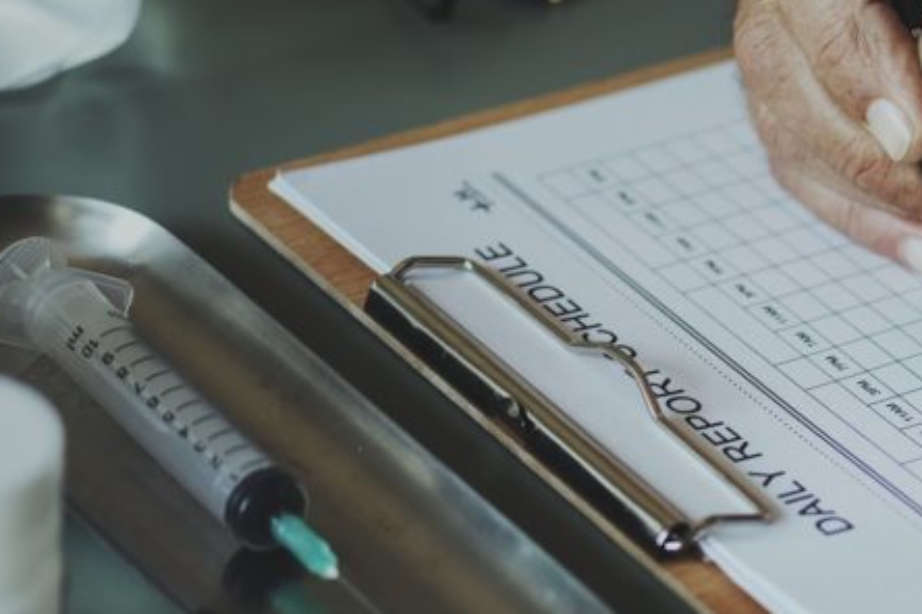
camera depth of the syringe located at (148, 395): 0.745 metres
pixel (588, 17) vs pixel (648, 536) nearer camera: pixel (648, 536)
the metal clipboard clip located at (547, 415) z-depth: 0.758 metres
nearer item, pixel (370, 579) vs the black ballpoint pen located at (916, 11): pixel (370, 579)
pixel (682, 442) depth value: 0.760 metres
3D dist the metal clipboard clip located at (547, 415) to pixel (370, 579): 0.056 metres
